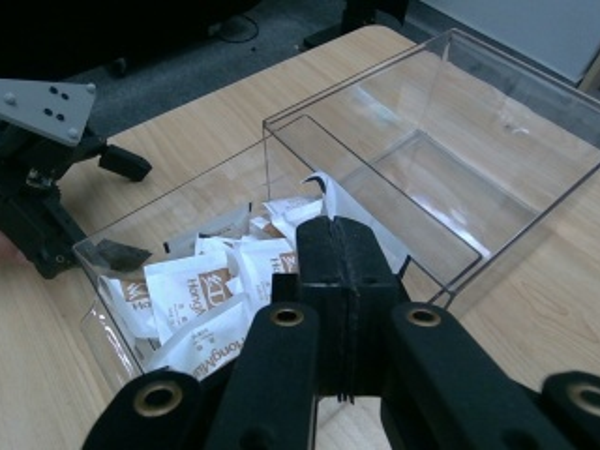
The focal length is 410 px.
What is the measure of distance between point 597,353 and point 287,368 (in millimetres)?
313

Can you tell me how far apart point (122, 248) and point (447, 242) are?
0.183 meters

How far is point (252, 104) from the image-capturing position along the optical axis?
0.443m

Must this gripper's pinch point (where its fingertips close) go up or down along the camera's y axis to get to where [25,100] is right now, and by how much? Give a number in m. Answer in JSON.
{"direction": "up", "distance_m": 0.078}

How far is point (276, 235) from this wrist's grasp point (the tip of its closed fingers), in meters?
0.169

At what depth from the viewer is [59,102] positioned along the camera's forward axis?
0.810 feet

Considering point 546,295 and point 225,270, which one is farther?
point 546,295

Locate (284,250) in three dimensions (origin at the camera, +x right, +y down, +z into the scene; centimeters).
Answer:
(-1.0, 1.6, 26.1)

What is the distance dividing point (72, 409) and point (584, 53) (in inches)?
61.45

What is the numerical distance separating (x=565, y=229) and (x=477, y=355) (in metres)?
0.345

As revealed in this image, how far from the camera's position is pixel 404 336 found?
67mm

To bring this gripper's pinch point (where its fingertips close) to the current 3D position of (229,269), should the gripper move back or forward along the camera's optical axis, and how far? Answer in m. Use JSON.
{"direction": "forward", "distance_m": 0.140}

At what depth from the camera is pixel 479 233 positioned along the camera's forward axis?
34.1cm

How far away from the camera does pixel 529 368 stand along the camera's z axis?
10.92 inches

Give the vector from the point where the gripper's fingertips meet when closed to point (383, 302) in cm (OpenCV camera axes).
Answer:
(0.9, 0.9, -3.2)

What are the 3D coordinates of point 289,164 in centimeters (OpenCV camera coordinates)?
(-0.7, -3.9, 26.1)

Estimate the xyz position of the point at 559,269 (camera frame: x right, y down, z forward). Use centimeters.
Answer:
(20.5, 3.5, 32.2)

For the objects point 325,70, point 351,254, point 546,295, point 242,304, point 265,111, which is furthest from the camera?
point 325,70

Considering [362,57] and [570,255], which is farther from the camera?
[362,57]

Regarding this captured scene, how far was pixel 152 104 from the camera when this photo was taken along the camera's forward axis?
53.09 inches

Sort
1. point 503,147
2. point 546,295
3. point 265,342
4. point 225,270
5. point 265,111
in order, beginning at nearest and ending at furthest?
1. point 265,342
2. point 225,270
3. point 546,295
4. point 503,147
5. point 265,111

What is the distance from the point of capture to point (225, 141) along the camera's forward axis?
41.0cm

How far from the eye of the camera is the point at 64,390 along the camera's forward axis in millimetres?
268

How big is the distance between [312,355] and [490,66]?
12.85 inches

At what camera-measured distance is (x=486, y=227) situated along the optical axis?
344 mm

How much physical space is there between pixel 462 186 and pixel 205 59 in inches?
53.49

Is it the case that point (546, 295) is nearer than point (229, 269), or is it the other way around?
point (229, 269)
